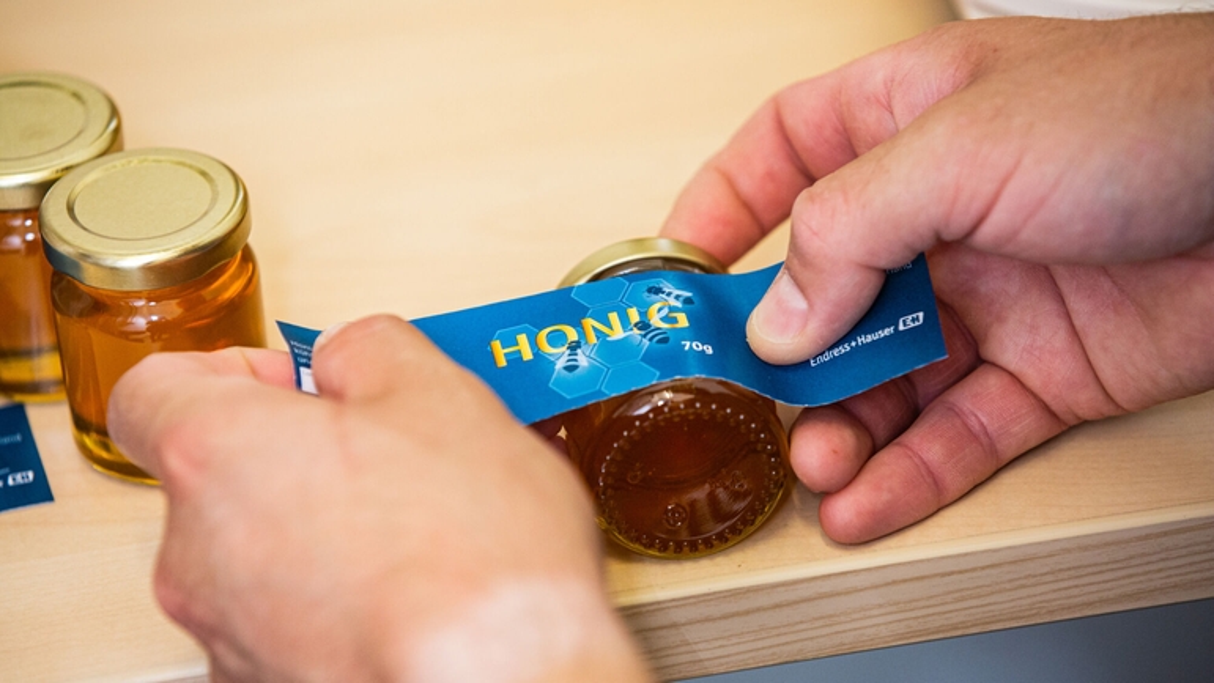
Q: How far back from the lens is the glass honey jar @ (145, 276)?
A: about 37.1 centimeters
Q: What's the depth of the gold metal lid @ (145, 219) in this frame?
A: about 38.1 centimeters
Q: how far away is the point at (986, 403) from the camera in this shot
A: about 40.7 centimeters
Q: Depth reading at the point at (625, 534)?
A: about 37.6 centimeters
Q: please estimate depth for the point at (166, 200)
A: about 38.8 centimeters
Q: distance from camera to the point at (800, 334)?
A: about 38.0 centimeters
